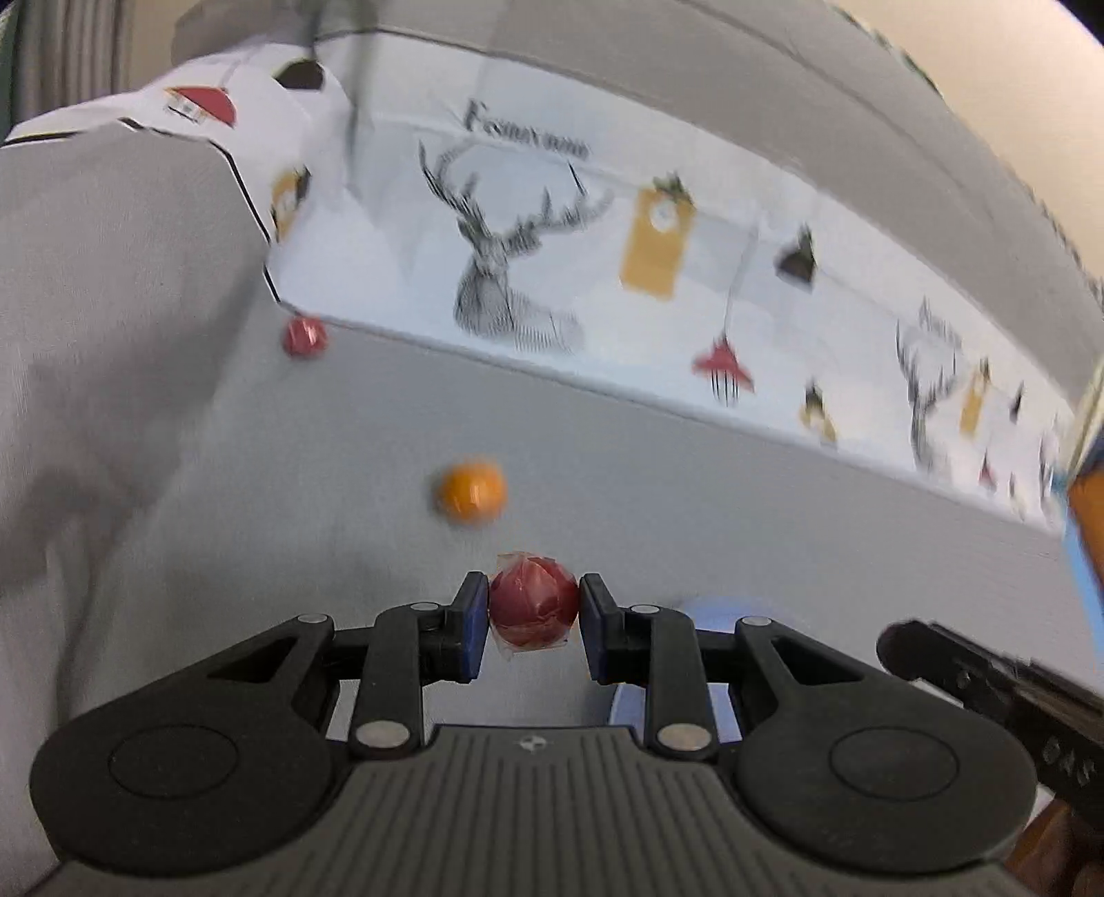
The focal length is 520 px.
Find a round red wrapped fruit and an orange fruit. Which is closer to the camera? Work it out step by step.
Round red wrapped fruit: pixel (533, 602), depth ≈ 13.7 cm
Orange fruit: pixel (471, 492), depth ≈ 30.2 cm
Depths: 13.7 < 30.2
Closer to the camera: round red wrapped fruit
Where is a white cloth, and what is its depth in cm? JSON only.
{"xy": [553, 249], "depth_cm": 46.8}
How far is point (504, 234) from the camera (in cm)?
46.0
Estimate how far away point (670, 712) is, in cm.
6.6
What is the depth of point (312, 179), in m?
0.37
